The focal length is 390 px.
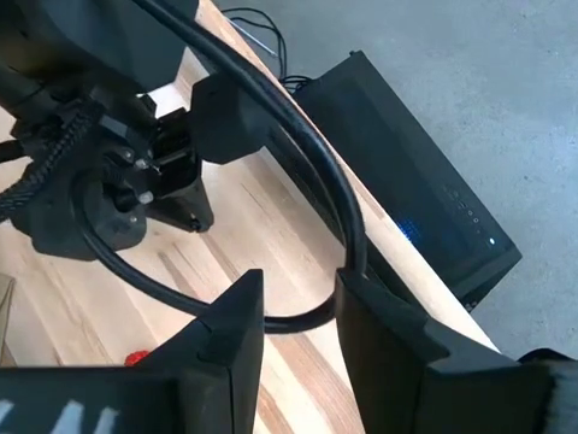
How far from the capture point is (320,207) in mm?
338

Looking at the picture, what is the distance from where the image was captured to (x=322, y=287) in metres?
0.330

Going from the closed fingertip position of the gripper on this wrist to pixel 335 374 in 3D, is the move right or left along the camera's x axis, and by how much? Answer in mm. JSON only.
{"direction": "right", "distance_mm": 33}

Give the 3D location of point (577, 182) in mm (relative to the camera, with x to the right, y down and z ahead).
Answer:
(806, -96, 1133)

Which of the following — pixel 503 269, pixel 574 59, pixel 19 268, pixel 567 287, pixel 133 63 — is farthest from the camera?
pixel 574 59

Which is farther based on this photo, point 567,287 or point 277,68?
point 277,68

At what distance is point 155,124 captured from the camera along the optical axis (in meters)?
0.233

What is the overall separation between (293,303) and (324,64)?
1135 mm

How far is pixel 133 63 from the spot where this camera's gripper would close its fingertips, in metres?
0.141

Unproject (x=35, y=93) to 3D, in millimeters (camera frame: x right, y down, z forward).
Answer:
(-128, -63, 188)

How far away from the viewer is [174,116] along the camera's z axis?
9.60 inches

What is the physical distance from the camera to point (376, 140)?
70.7cm

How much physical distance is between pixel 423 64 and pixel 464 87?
14.4cm

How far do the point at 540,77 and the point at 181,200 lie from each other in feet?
4.287

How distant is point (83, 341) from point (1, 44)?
0.277 meters

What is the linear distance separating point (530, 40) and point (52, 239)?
1.441 meters

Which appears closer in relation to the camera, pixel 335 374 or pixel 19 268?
pixel 335 374

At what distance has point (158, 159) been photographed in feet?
0.773

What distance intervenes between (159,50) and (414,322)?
7.17 inches

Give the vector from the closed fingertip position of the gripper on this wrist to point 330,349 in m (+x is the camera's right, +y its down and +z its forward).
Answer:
(0.030, 0.089, 0.212)

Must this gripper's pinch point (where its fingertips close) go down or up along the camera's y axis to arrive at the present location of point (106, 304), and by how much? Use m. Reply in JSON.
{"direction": "down", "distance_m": 0.063}

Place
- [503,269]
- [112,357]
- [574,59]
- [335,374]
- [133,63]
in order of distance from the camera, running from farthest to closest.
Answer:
1. [574,59]
2. [503,269]
3. [112,357]
4. [335,374]
5. [133,63]

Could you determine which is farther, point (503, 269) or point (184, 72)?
point (503, 269)

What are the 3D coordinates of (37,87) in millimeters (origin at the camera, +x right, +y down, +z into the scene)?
(-127, -65, 188)

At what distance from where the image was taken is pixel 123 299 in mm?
354

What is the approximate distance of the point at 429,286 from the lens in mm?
317

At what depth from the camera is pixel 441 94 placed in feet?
4.036
